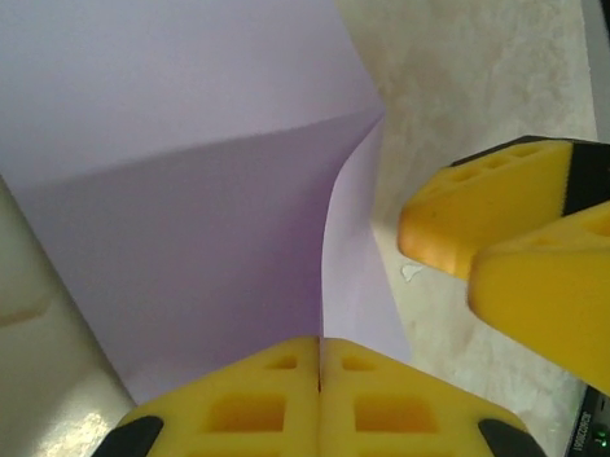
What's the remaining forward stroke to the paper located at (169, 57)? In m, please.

0.046

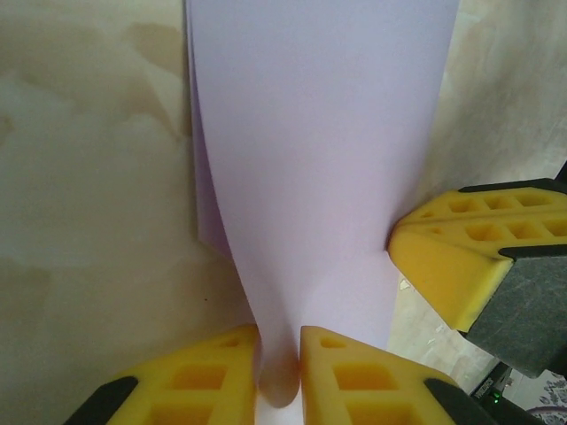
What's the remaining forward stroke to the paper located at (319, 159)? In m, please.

0.023

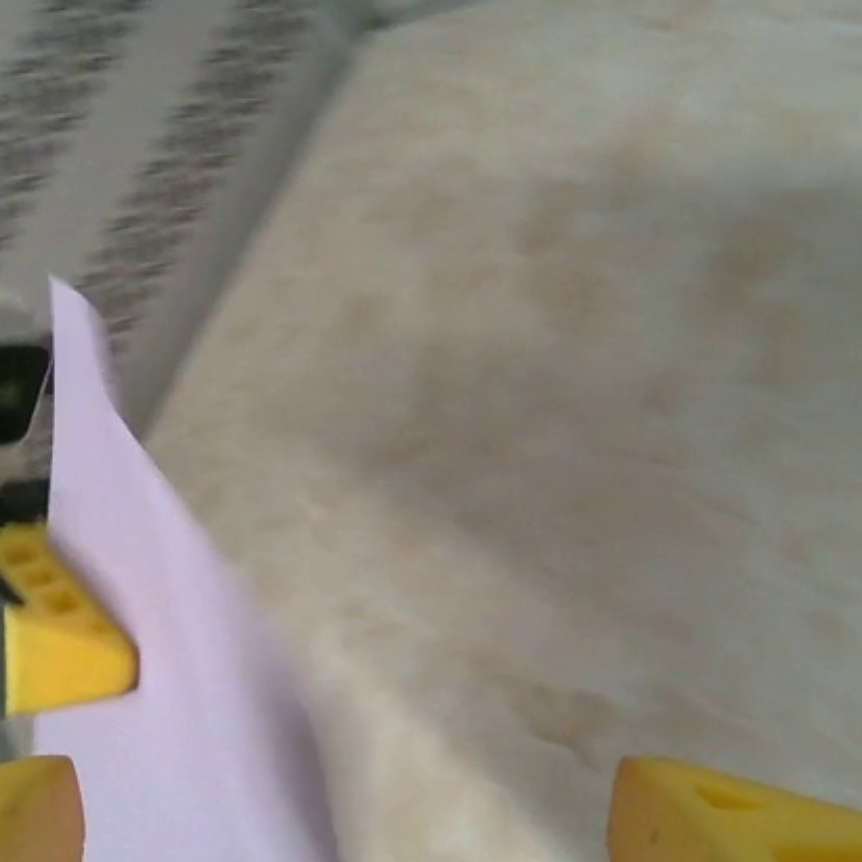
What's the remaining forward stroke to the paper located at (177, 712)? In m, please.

0.108

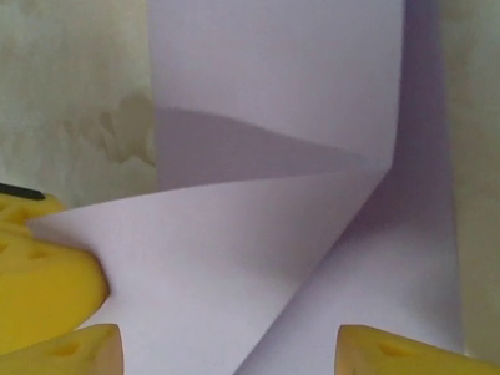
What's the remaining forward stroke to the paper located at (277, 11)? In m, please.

0.061

